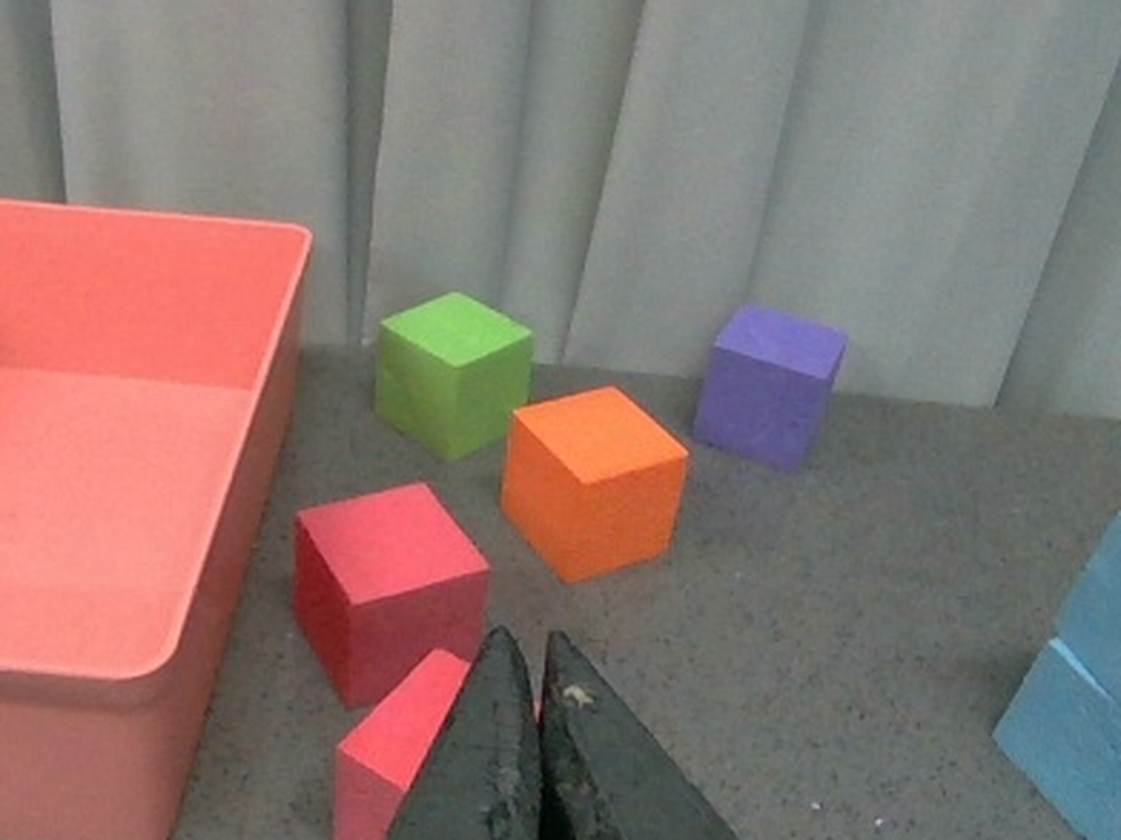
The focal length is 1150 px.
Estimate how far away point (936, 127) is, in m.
0.60
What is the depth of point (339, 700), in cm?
46.3
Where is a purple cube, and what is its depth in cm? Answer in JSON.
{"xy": [772, 362], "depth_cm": 59.7}
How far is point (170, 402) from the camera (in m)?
0.63
